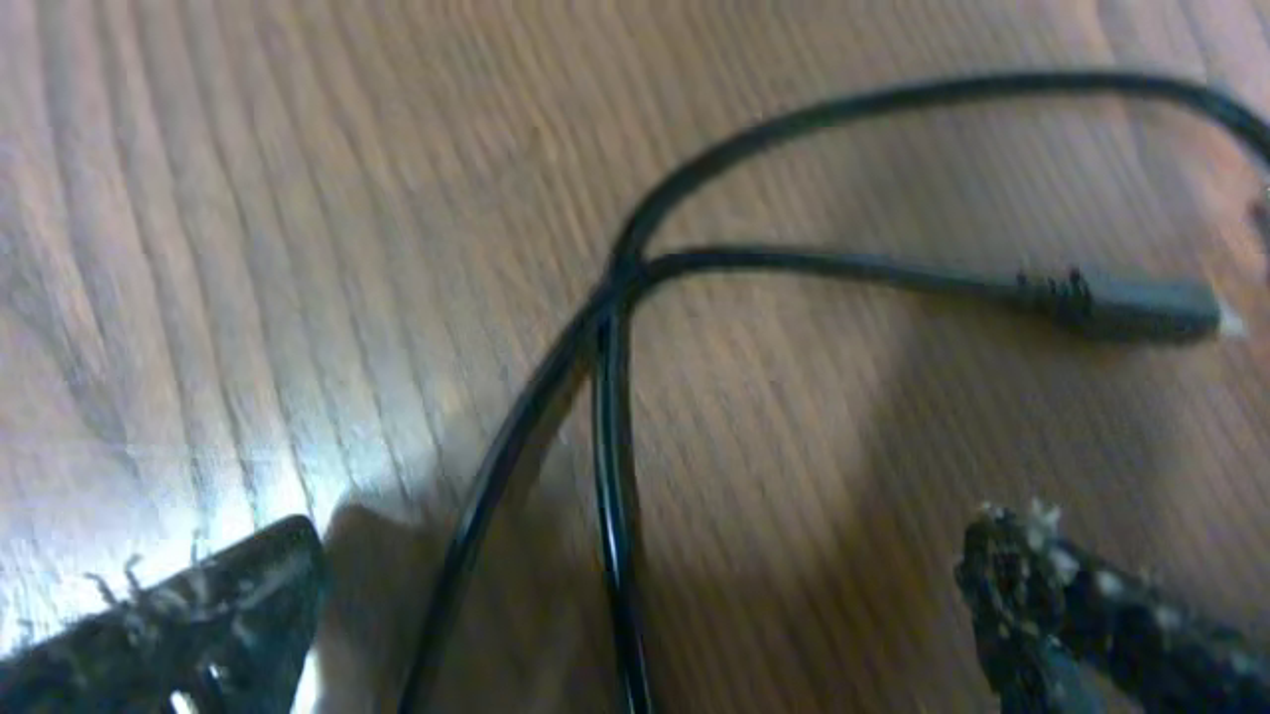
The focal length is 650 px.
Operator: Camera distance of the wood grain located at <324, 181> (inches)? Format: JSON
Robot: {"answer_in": 4.4}
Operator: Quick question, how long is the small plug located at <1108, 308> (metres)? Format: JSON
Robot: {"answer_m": 0.038}
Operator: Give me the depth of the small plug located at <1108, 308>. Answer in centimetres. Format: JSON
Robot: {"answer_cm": 11.4}
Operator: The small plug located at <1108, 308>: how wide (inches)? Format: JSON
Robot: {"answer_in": 0.5}
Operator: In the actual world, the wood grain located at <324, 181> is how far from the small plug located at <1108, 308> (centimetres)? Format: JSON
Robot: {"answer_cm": 14.0}
